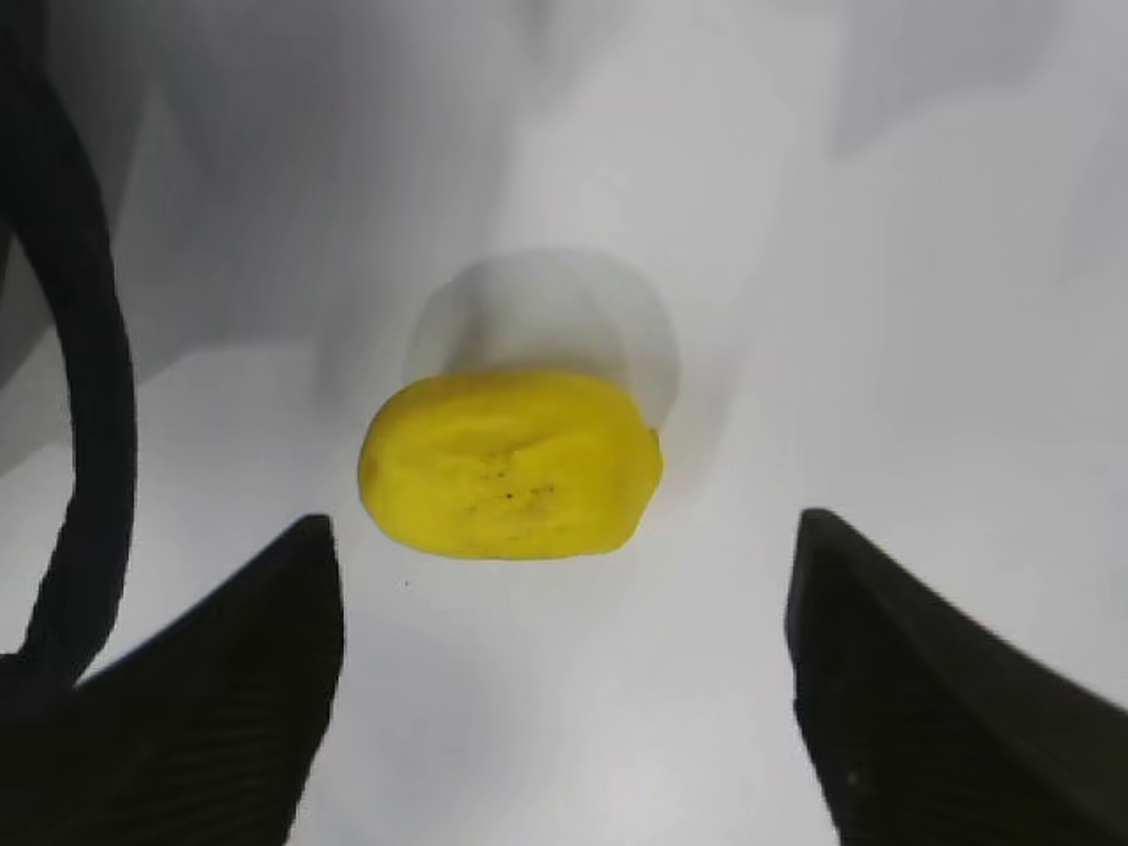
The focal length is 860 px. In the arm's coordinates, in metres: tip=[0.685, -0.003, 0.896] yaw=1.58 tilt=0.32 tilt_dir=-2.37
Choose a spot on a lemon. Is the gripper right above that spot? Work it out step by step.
Lemon: pixel (512, 462)
Going straight down, the gripper lands at: (625, 445)
Offset right in the picture ≈ -0.022 m
Offset up in the picture ≈ -0.001 m
Picture right, in the arm's axes = (cos(yaw), sin(yaw)) = (cos(1.58), sin(1.58)) = (-0.009, 1.000)
Picture up, in the arm's axes = (-sin(yaw), cos(yaw)) = (-1.000, -0.009)
Move = offset right * picture right + offset up * picture up = -0.022 * (-0.009, 1.000) + (-0.001) * (-1.000, -0.009) = (0.001, -0.022) m
Goal = tip + move = (0.685, -0.003) + (0.001, -0.022) = (0.686, -0.025) m
Distance to move = sqrt(0.001^2 + (-0.022)^2) = 0.022 m
Lined up (within 0.02 m)? 0.022 >= 0.02, so no
